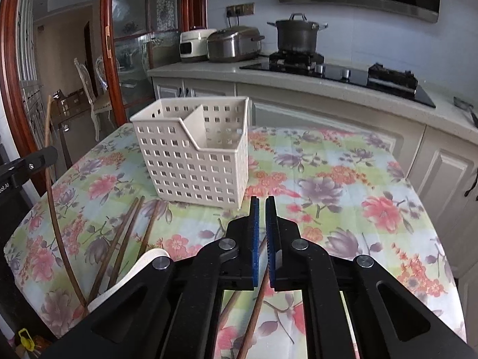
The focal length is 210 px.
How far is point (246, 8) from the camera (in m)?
1.22
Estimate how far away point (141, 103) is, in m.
1.41
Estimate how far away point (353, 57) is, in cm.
101.8
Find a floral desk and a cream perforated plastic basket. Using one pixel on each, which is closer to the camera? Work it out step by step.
Floral desk: at (342, 186), depth ≈ 34.8 cm
Cream perforated plastic basket: at (193, 162), depth ≈ 26.3 cm
Depths: 26.3 < 34.8
Closer to the camera: cream perforated plastic basket
